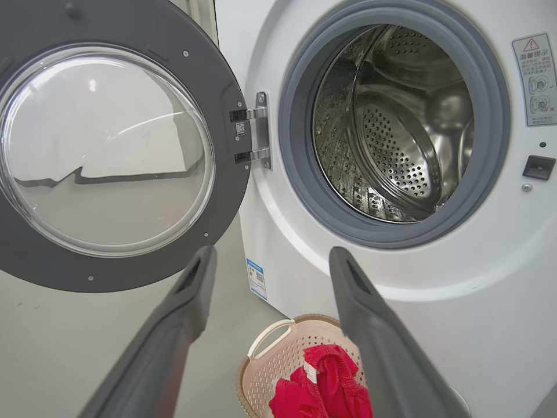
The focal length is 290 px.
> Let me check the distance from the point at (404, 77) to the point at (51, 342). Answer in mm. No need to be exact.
1137 mm.
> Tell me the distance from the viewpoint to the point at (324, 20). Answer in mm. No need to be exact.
421 mm.
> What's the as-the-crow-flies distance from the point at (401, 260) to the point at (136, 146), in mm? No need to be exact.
446 mm.
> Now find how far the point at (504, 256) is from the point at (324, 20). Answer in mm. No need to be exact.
389 mm.
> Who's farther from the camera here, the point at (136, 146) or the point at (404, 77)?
The point at (404, 77).
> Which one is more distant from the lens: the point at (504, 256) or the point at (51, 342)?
The point at (51, 342).
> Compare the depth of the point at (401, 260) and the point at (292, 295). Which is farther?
The point at (292, 295).
